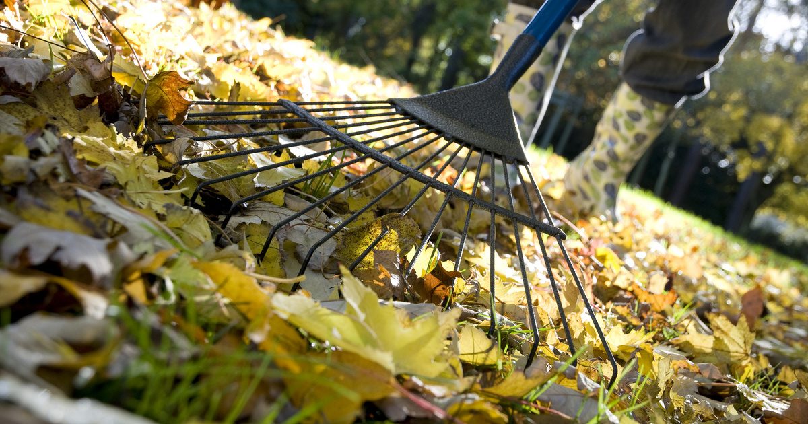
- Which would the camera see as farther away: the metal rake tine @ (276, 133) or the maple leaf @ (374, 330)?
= metal rake tine
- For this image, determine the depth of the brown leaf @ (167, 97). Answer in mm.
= 758
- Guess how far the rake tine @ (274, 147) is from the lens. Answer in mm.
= 712
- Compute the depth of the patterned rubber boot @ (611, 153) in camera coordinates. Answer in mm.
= 1521
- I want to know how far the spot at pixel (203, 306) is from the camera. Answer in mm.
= 538
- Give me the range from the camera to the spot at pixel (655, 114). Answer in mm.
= 1478
